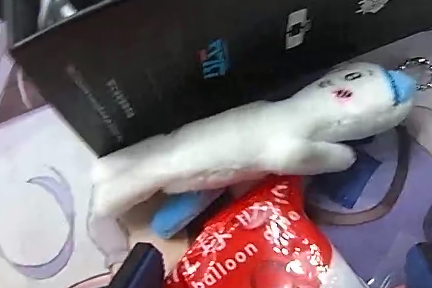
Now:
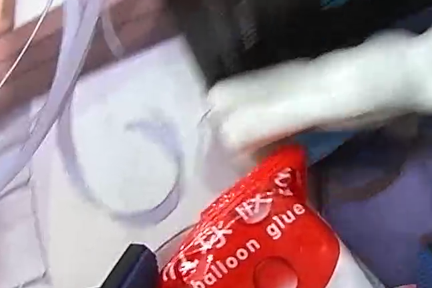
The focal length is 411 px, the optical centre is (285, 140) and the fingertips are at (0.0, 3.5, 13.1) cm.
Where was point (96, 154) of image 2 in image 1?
[1, 205]
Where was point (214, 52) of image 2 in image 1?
[95, 123]
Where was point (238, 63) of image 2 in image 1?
[123, 131]
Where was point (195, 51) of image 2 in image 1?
[72, 123]
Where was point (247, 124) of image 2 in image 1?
[112, 195]
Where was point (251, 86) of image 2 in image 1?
[122, 158]
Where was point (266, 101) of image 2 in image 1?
[129, 173]
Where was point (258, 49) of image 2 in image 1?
[140, 118]
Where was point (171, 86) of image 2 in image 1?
[70, 144]
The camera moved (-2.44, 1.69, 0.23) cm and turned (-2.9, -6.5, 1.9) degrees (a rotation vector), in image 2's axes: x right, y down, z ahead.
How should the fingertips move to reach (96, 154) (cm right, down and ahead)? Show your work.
Same point in image 1: (1, 205)
Lens distortion: too large to triangulate
Depth by eye ≈ 14.6 cm
Right of the camera ≈ -7.3 cm
Down from the camera ≈ 0.5 cm
From the fingertips = (right, down, depth) - fingertips = (-7.3, 0.5, 14.6) - (0.0, 3.5, 13.1) = (-7.3, -3.0, 1.5) cm
Between the fingers? no
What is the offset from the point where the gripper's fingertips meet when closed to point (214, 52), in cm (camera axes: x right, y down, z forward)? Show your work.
Same point in image 1: (95, 123)
Lens distortion: too large to triangulate
Depth by eye ≈ 12.2 cm
Right of the camera = (x - centre x) · depth / focal length = (214 - 285) · 12.2 / 411 = -2.1 cm
Down from the camera = (y - centre y) · depth / focal length = (52 - 140) · 12.2 / 411 = -2.6 cm
From the fingertips = (right, down, depth) - fingertips = (-2.1, -2.6, 12.2) - (0.0, 3.5, 13.1) = (-2.1, -6.1, -0.9) cm
Between the fingers? no
